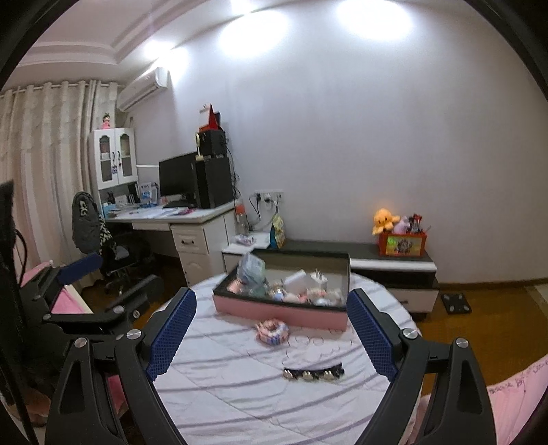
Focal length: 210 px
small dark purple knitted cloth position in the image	not in frame
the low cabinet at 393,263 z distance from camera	112.6 cm
